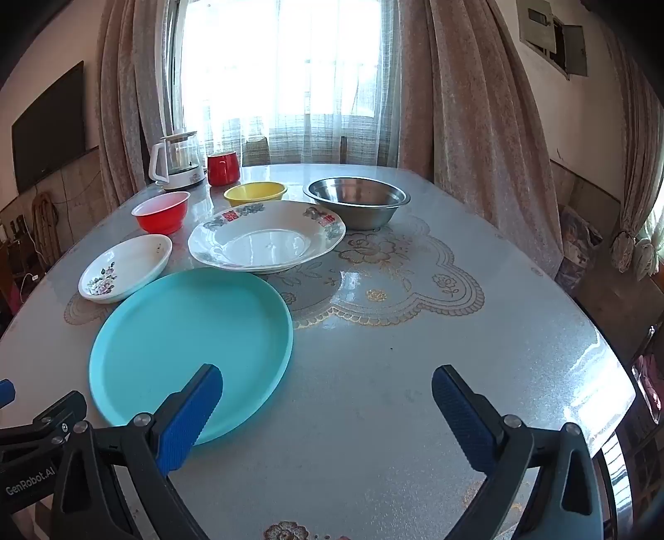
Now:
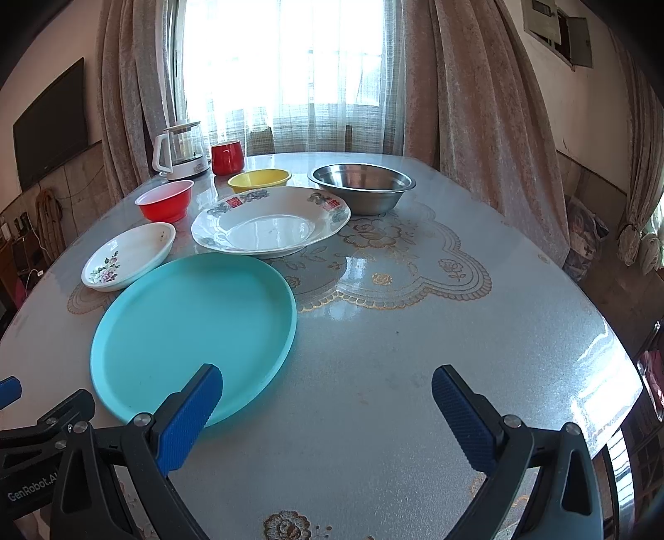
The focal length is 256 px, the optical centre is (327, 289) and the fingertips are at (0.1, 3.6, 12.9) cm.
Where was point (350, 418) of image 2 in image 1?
[347, 433]
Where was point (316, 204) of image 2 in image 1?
[311, 219]
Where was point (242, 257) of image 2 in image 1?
[238, 273]
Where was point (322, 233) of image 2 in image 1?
[317, 250]
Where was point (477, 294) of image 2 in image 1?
[469, 309]
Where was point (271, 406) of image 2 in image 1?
[269, 421]
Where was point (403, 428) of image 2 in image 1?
[398, 442]
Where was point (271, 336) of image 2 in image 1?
[268, 352]
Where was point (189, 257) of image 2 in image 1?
[185, 271]
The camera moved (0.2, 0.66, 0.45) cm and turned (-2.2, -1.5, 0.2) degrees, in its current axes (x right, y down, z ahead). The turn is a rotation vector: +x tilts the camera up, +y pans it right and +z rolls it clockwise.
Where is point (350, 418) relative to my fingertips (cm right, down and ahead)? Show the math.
In image 1: (347, 433)
Lens distortion: too large to triangulate
Depth by eye ≈ 14.9 cm
Right of the camera ≈ 1.5 cm
Down from the camera ≈ 8.3 cm
From the fingertips = (right, down, depth) − fingertips = (1.5, 8.3, 14.9) − (0.1, 3.6, 12.9) = (1.4, 4.7, 2.0) cm
Between the fingers? no
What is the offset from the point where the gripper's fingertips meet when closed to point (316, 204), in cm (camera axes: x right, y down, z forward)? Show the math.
In image 1: (311, 219)
Lens distortion: small
Without the rotation = (311, 219) rotated by (2.2, 1.5, -0.2) degrees = (317, 208)
Parallax in y = 208 − 204 = 4 px, too small to triangulate
Depth by eye ≈ 34.5 cm
Right of the camera ≈ -1.5 cm
Down from the camera ≈ -11.9 cm
From the fingertips = (right, down, depth) − fingertips = (-1.5, -11.9, 34.5) − (0.1, 3.6, 12.9) = (-1.6, -15.5, 21.6) cm
Between the fingers? no
